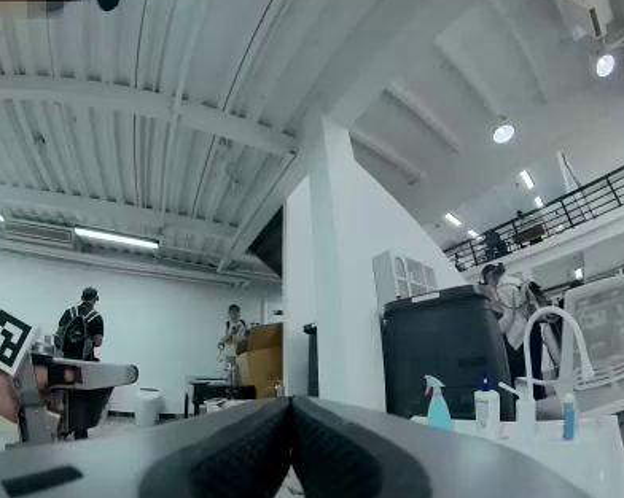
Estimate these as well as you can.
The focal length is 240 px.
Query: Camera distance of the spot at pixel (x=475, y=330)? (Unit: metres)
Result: 0.878m
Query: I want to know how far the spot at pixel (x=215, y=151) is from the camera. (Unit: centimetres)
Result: 215.1cm
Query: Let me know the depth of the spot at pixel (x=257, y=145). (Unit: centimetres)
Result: 190.7cm
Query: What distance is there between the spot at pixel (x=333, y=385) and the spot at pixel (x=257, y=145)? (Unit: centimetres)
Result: 183.1cm
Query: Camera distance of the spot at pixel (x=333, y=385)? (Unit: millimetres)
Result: 961mm
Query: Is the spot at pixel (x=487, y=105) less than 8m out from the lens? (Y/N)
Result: Y
